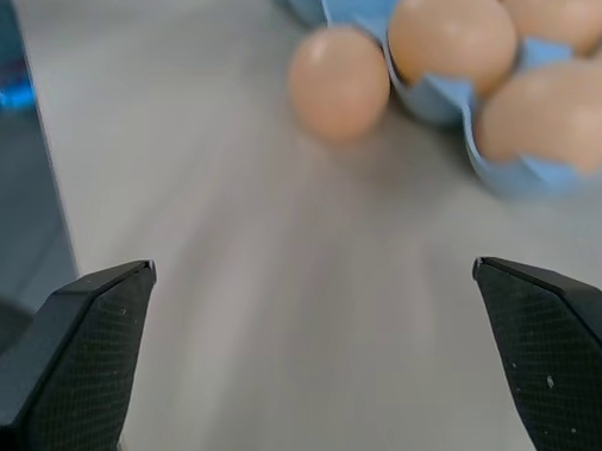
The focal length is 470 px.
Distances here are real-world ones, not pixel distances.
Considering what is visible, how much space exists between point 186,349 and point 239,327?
1.7 cm

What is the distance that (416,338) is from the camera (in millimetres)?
134

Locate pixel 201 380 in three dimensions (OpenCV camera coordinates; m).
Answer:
(-0.028, 0.043, 0.129)

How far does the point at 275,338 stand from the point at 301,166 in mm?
76

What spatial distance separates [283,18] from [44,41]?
13.1 centimetres

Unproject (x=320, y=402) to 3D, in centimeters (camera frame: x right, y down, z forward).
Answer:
(0.5, 4.7, 12.3)

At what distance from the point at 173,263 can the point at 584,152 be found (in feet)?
0.445

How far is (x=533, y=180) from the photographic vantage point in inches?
6.05

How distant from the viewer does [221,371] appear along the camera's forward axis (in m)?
0.131

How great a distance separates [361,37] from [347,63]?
0.016 meters

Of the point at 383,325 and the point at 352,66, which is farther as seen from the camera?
the point at 352,66

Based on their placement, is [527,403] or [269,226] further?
[269,226]

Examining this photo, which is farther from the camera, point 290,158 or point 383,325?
point 290,158

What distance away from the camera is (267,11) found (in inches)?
10.80

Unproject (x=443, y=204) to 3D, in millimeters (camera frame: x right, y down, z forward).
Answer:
(51, -8, 171)

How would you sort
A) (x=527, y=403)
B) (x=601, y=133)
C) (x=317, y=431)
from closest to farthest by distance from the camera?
(x=527, y=403), (x=317, y=431), (x=601, y=133)

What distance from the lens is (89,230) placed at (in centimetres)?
16.7

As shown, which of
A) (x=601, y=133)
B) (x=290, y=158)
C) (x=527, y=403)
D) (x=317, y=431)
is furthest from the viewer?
(x=290, y=158)

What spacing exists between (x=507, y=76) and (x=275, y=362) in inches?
5.30

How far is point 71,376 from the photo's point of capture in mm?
63

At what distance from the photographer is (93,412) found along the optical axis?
0.069m

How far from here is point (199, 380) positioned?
0.425 feet

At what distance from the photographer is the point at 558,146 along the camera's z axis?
14.9 centimetres
